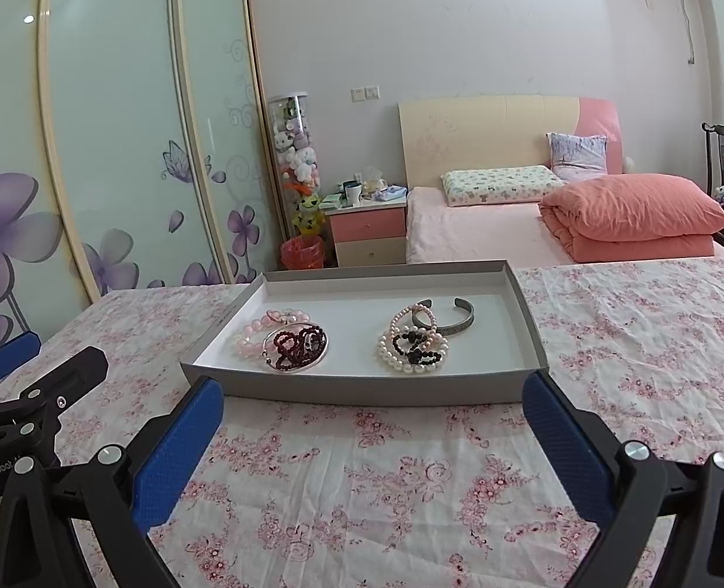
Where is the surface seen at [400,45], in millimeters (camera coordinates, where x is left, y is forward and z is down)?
(-223, 1812, -1513)

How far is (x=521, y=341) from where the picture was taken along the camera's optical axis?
321 millimetres

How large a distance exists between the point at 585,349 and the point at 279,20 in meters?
2.487

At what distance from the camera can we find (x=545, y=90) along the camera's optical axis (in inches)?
70.40

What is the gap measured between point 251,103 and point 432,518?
7.654ft

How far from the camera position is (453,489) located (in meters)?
0.203

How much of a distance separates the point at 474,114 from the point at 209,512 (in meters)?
2.232

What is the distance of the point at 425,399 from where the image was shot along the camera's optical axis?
267 mm

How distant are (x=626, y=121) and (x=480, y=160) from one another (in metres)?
1.159

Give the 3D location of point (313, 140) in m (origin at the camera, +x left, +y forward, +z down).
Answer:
(0.322, 2.173, -0.989)

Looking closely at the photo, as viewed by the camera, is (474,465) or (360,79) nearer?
(474,465)

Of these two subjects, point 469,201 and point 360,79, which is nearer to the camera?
point 469,201

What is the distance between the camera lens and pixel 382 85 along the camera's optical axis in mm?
1955

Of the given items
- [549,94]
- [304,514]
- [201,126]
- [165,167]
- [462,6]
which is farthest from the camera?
[549,94]

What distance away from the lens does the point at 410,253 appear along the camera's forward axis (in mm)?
1411

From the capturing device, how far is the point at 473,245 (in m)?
1.315

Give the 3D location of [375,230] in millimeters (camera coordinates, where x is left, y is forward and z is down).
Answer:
(-77, 2032, -358)

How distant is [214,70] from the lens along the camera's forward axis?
4.971 ft

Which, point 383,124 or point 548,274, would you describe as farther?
point 383,124

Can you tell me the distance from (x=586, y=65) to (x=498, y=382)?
2471 millimetres

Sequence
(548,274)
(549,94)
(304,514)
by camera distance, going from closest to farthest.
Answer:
(304,514)
(548,274)
(549,94)

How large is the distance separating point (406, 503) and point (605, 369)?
207mm

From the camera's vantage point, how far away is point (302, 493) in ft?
0.707
